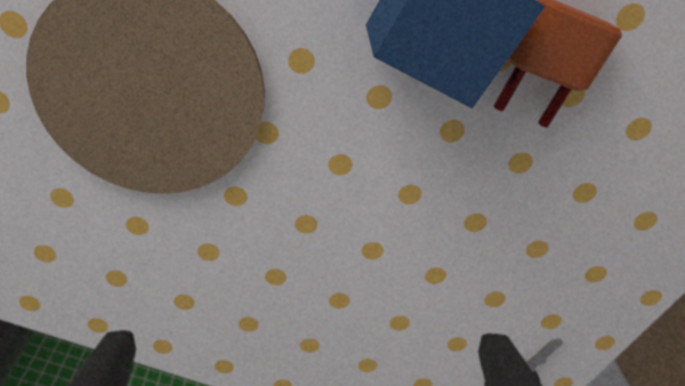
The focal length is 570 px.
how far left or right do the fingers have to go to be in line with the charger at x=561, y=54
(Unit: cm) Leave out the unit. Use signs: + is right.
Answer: 8.5
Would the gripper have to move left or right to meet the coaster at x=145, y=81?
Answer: left
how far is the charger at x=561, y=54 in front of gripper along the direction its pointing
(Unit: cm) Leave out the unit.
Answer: 10.7
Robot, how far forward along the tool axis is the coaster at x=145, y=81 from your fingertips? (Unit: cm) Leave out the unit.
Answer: 12.0
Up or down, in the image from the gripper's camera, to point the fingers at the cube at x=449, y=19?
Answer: up
